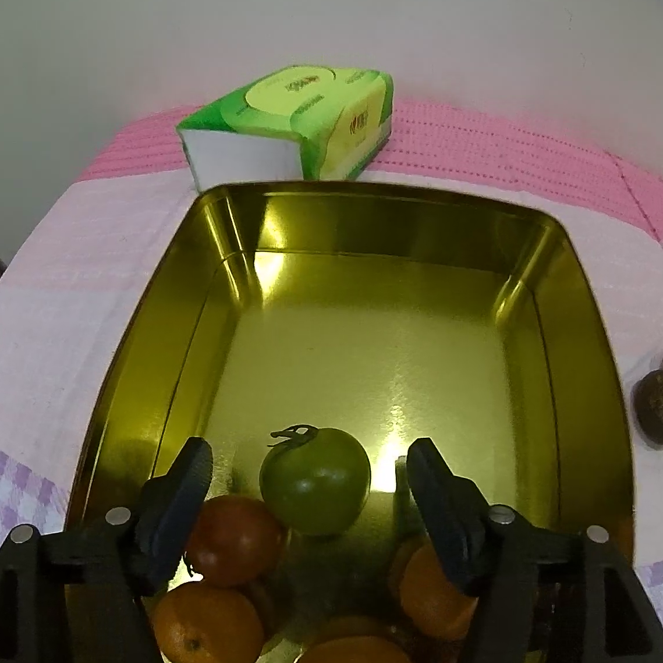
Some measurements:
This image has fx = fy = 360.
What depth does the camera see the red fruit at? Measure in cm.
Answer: 10.0
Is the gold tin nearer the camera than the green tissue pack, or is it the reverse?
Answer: gold tin
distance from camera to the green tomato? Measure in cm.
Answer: 10.3
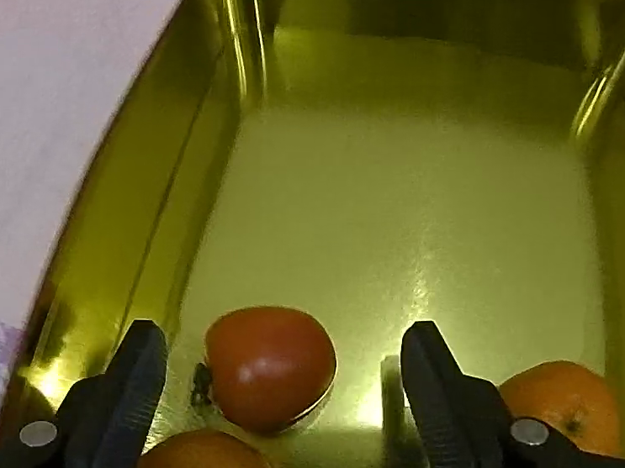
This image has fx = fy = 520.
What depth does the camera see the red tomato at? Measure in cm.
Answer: 11.9
